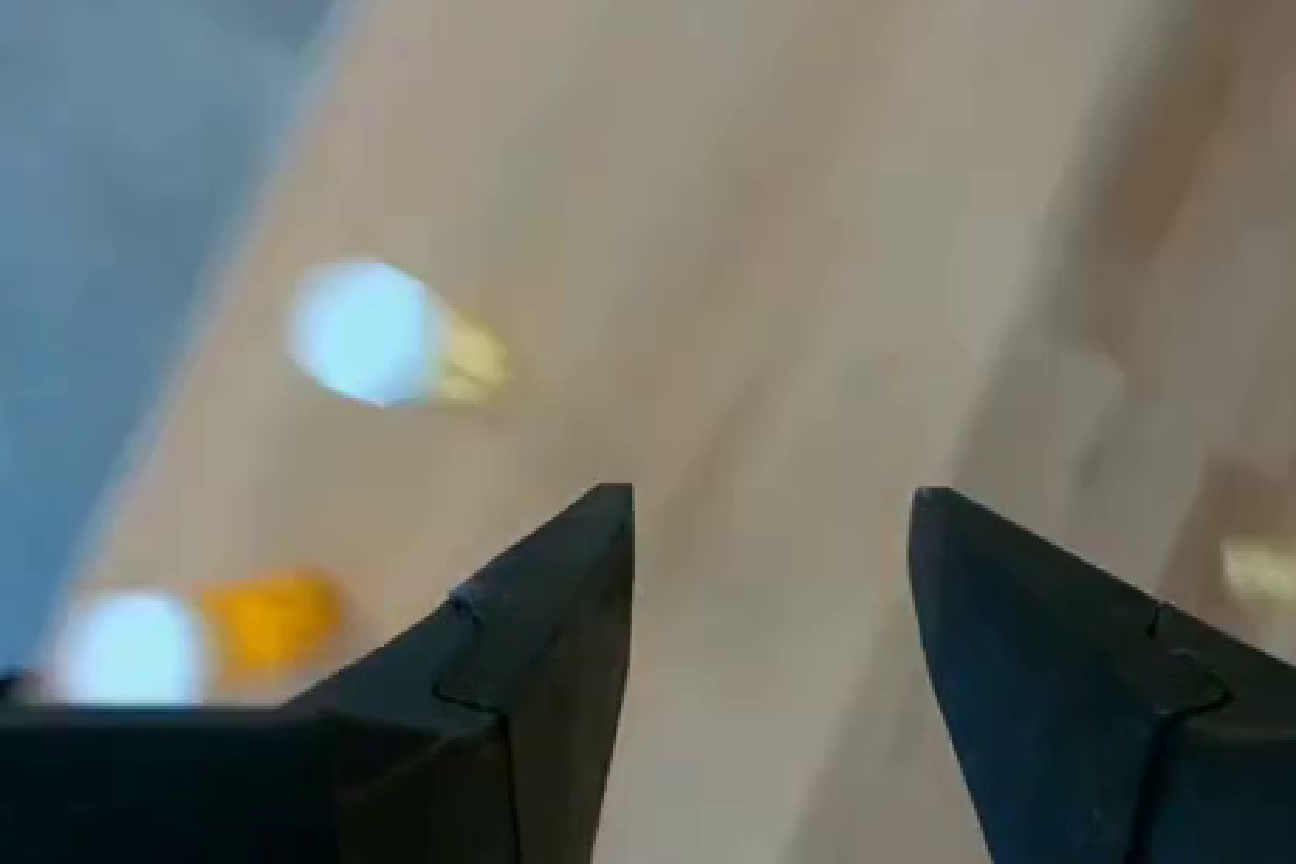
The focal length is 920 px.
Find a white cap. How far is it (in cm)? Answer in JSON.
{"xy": [371, 323], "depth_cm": 17.4}
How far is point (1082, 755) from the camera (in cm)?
7.0
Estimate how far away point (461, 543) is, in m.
0.233
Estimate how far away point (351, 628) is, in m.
0.233
